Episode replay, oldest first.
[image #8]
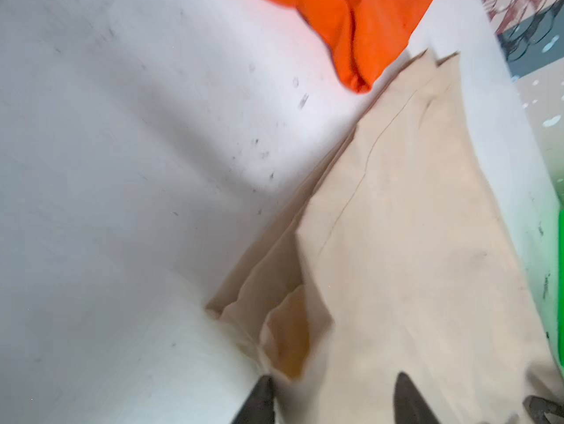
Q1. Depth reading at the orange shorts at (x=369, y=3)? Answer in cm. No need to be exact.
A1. 17 cm.

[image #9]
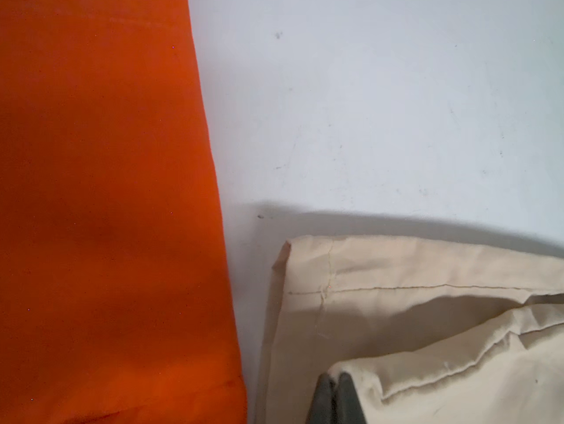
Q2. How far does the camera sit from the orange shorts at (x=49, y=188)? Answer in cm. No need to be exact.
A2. 12 cm.

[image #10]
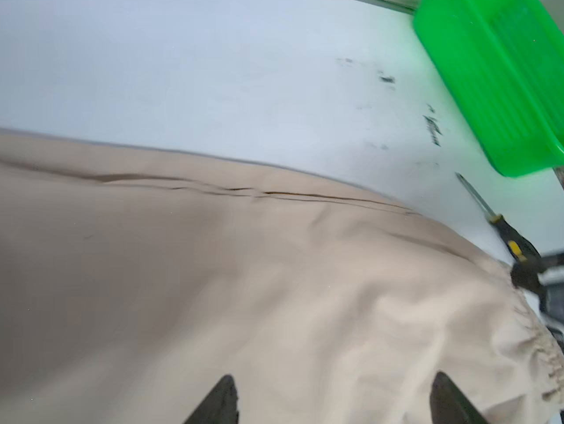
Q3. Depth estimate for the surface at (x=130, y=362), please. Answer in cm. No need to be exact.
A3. 21 cm.

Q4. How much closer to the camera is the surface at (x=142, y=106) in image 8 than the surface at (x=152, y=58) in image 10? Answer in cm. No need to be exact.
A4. 16 cm.

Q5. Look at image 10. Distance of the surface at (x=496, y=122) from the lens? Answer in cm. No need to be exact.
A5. 38 cm.

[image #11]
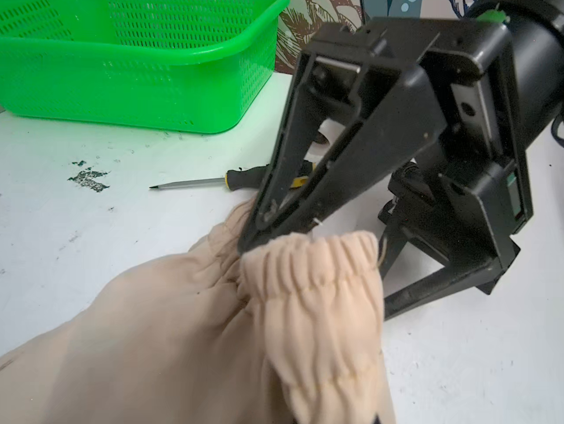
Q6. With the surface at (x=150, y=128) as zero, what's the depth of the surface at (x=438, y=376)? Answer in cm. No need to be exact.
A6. -23 cm.

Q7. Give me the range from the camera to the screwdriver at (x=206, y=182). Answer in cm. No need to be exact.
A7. 30 cm.

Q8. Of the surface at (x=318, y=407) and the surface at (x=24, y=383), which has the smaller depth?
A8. The surface at (x=318, y=407).

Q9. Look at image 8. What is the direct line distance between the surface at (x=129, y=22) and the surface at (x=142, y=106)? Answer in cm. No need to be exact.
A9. 3 cm.

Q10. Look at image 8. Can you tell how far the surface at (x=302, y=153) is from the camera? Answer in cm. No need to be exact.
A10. 18 cm.

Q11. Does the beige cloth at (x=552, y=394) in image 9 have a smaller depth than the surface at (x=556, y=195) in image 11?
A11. Yes.

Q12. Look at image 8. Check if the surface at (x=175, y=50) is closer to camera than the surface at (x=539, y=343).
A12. Yes.

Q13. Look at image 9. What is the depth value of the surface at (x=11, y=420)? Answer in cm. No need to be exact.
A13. 11 cm.

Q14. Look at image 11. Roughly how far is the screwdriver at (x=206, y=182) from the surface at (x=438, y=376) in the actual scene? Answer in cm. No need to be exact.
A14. 25 cm.

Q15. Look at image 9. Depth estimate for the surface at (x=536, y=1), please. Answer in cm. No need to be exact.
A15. 26 cm.

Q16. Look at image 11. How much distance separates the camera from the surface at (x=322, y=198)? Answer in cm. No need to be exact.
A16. 9 cm.

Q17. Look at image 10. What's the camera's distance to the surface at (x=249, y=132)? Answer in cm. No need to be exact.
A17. 30 cm.

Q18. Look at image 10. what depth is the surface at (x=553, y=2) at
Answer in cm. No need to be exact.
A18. 49 cm.

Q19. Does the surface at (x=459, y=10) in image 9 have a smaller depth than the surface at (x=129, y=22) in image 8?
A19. No.

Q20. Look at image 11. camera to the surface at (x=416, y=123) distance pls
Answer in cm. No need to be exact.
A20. 7 cm.

